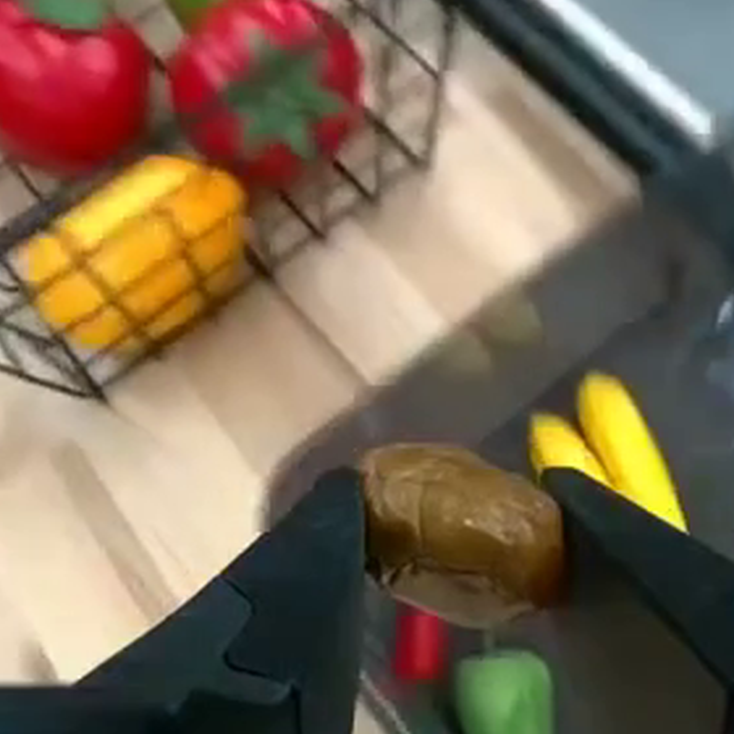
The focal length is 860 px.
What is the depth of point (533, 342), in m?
0.26
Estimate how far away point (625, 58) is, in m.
0.34
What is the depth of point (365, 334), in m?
0.32
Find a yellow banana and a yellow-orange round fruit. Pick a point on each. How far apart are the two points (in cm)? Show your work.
Yellow banana: at (614, 425), depth ~ 27.4 cm
Yellow-orange round fruit: at (148, 239), depth ~ 27.8 cm
Difference across the image ~ 16.2 cm
Depth difference = 27.8 - 27.4 = 0.4 cm
Total distance = sqrt(difference across the image**2 + depth difference**2) = sqrt(16.2**2 + 0.4**2) = 16.2 cm
